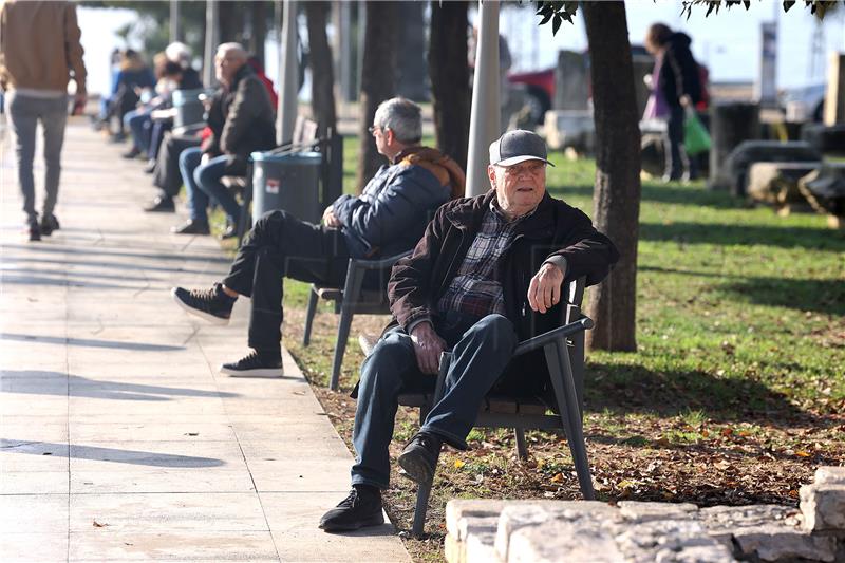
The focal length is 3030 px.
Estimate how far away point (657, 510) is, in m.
8.67
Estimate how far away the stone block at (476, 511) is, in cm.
934.4
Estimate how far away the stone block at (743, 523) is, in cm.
909.4
